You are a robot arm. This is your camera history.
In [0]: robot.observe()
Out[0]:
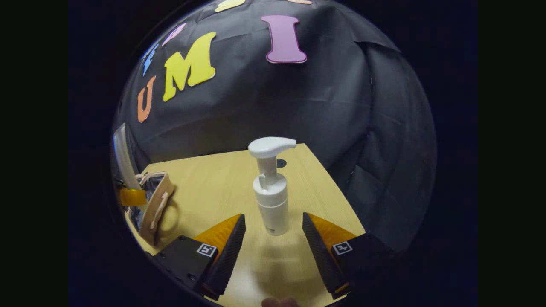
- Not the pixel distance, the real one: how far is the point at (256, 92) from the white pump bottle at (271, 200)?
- 47.1 cm
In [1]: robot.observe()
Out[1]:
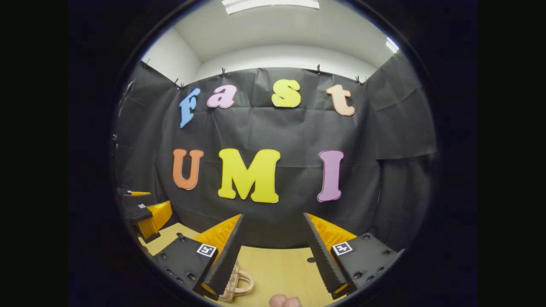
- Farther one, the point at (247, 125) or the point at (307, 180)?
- the point at (247, 125)
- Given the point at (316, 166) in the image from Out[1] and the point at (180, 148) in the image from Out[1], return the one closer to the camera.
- the point at (316, 166) in the image from Out[1]
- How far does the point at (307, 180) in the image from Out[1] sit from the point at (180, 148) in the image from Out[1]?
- 95.3 cm
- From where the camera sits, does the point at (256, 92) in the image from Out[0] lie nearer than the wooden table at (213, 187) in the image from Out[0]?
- no
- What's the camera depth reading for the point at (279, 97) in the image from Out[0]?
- 49.0 cm
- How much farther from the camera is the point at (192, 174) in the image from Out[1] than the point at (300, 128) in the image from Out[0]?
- 22.3 cm
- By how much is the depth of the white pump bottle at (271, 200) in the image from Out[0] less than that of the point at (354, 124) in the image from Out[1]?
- 60.4 cm
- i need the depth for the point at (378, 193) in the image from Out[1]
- 73.0 cm
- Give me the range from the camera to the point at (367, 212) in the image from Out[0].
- 71.4 cm
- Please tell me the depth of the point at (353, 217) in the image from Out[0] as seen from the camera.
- 22.3 cm
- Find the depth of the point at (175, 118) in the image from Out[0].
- 50.3 cm
